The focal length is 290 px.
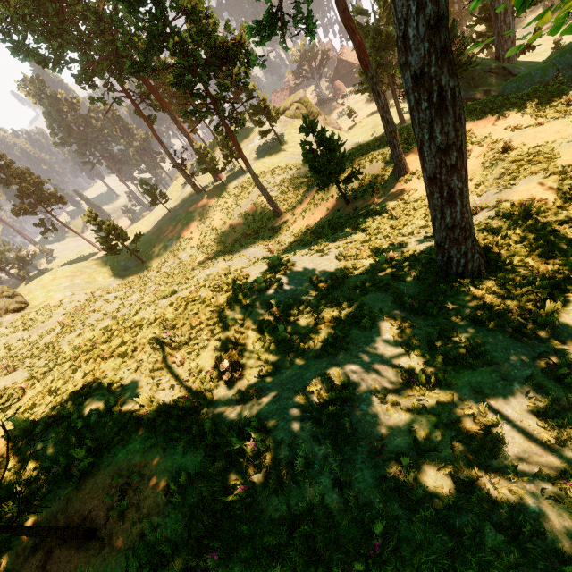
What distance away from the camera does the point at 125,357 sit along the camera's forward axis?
852 cm

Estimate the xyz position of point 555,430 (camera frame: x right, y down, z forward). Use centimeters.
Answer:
(464, 248, 492)

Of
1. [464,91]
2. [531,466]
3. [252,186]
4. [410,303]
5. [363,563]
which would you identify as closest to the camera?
[363,563]

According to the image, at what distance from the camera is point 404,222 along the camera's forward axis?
518 inches

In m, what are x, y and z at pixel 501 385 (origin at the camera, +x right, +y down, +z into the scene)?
(4.22, 1.95, 5.59)

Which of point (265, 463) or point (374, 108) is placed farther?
point (374, 108)

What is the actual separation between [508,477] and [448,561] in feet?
5.29

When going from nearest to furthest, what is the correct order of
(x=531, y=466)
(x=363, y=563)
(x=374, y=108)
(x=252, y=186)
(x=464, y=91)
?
(x=363, y=563), (x=531, y=466), (x=464, y=91), (x=252, y=186), (x=374, y=108)

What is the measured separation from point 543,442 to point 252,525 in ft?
16.6

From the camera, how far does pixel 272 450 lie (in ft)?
16.2

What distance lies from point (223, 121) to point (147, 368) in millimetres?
23716

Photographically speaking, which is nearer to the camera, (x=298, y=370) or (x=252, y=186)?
(x=298, y=370)

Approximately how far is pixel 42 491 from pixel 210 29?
25.3 m

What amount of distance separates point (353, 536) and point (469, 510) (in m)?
1.70

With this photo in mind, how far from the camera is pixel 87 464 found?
5863mm

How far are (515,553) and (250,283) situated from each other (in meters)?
8.12

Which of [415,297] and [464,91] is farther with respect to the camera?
[464,91]

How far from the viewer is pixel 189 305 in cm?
964

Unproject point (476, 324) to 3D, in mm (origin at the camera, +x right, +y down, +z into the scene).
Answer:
(4597, 937, 6891)

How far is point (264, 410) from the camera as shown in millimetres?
5684

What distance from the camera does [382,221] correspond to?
14.1m

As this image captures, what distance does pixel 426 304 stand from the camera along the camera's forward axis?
7.93m

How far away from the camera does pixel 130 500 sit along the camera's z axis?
512 centimetres
